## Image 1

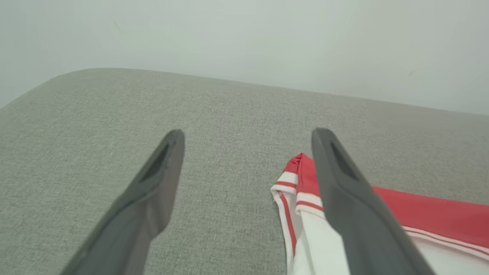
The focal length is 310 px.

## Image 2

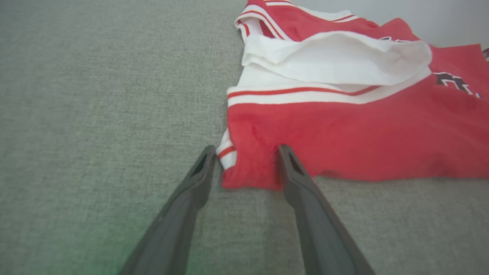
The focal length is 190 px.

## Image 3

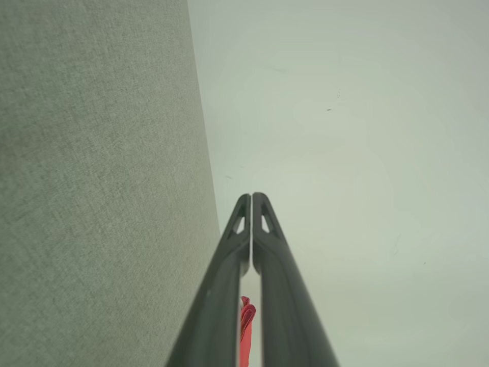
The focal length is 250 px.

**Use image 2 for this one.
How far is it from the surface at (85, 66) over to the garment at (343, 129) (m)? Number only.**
0.180

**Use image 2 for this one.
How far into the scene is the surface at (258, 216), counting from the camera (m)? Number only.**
0.098

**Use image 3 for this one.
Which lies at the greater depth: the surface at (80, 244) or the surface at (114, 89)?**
surface at (114, 89)

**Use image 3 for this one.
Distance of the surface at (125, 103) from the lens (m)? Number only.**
0.233

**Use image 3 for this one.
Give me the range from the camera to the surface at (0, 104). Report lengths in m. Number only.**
0.128

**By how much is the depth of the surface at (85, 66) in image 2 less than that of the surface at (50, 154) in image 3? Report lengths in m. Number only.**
0.034

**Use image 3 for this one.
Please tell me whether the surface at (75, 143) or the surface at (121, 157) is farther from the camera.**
surface at (121, 157)

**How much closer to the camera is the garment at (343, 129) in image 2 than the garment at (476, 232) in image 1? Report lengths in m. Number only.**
0.111

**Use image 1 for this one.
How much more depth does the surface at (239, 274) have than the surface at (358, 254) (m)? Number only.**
0.135

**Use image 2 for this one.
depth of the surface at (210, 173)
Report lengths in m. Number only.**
0.092

